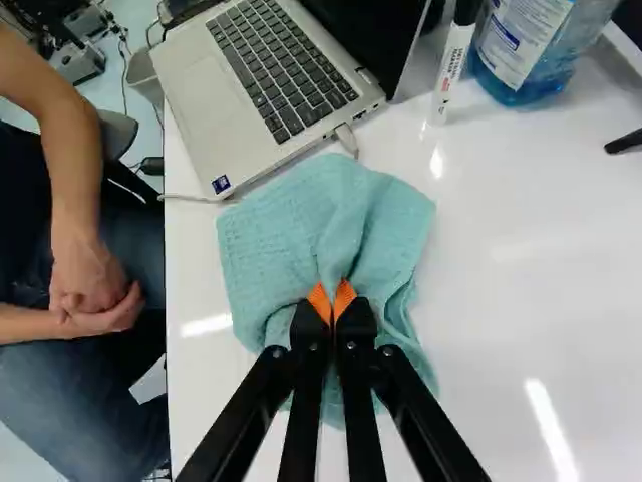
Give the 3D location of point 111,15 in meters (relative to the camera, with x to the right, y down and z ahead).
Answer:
(-1.951, -2.098, 2.002)

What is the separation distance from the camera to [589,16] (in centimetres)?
15.8

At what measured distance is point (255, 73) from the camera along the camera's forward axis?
292mm

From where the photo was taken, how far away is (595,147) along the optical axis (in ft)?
0.696

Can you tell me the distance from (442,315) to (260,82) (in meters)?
0.323

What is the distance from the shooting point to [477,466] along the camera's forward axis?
0.077 meters

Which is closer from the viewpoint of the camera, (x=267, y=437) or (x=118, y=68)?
(x=267, y=437)

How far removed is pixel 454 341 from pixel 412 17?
0.892 feet

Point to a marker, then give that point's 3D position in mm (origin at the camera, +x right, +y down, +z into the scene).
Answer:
(453, 62), at (97, -148, 186)

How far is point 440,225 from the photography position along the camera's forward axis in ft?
0.707

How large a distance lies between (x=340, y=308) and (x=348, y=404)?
5.4 cm

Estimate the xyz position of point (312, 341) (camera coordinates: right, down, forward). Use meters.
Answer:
(-0.009, 0.047, 0.123)

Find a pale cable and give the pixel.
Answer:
(346,138)

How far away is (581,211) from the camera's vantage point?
19.9 cm

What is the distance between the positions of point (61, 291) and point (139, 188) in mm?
405

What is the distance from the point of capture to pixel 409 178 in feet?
0.767

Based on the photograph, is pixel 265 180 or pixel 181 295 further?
pixel 265 180

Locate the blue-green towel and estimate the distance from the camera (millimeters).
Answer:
(270, 227), 216 millimeters

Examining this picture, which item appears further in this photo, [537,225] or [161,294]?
[161,294]

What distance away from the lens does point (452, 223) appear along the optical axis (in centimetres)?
21.4
